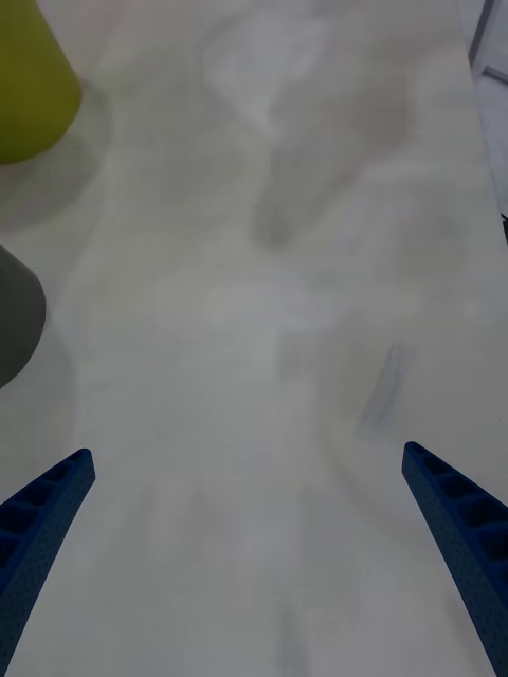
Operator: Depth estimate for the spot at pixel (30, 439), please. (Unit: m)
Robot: approximately 0.386 meters
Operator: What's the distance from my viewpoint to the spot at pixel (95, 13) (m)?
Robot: approximately 0.559 meters
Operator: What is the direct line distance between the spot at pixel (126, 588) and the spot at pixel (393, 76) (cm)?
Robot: approximately 54.1 centimeters
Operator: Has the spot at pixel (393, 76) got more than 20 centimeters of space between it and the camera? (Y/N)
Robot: Y
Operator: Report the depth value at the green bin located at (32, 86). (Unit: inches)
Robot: approximately 17.1 inches
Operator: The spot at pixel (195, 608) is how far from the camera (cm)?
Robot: approximately 30.8 centimeters
